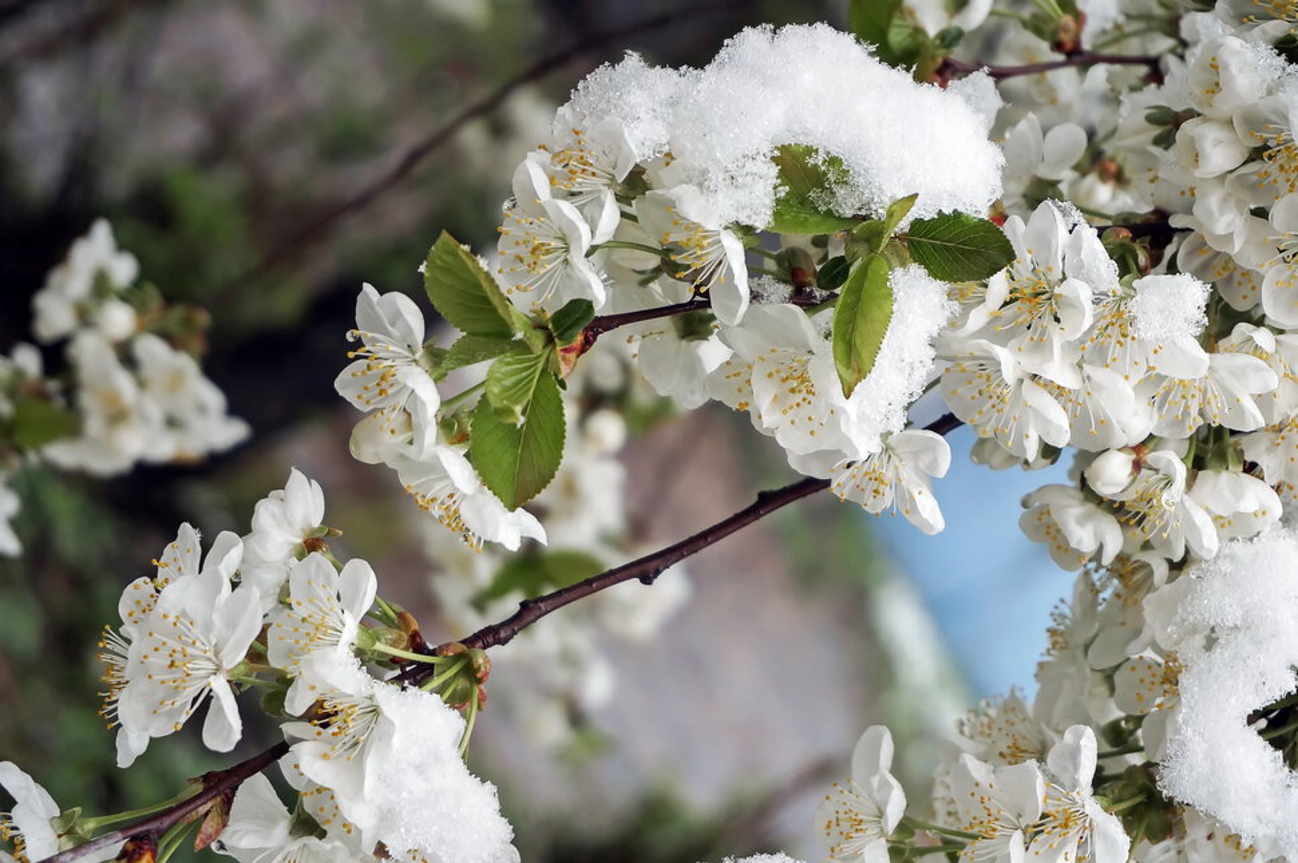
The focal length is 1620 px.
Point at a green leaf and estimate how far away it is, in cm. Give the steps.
Position in the image: (861, 320)
Edge pixels: (846, 395), (874, 254)
Size in pixels = √((874 - 846)² + (395 - 254)²) = 144 px
True size ≈ 1.8 cm
Distance from the camera = focal length × true size / size in pixels = 1620 × 1.8 / 144 = 20.2 cm
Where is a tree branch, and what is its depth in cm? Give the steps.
Position in the image: (494, 634)
Edge pixels: (39, 862), (949, 414)
Size in pixels = √((949 - 39)² + (862 - 414)²) = 1014 px
True size ≈ 14.8 cm
Distance from the camera = focal length × true size / size in pixels = 1620 × 14.8 / 1014 = 23.6 cm
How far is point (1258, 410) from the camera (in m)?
0.24
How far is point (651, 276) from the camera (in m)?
0.24
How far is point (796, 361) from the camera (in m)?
0.23
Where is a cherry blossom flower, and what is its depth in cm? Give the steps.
Position in the image: (188, 653)
Edge pixels: (126, 765), (233, 535)
Size in pixels = √((233 - 126)² + (765 - 535)²) = 254 px
True size ≈ 3.5 cm
Distance from the camera = focal length × true size / size in pixels = 1620 × 3.5 / 254 = 22.3 cm
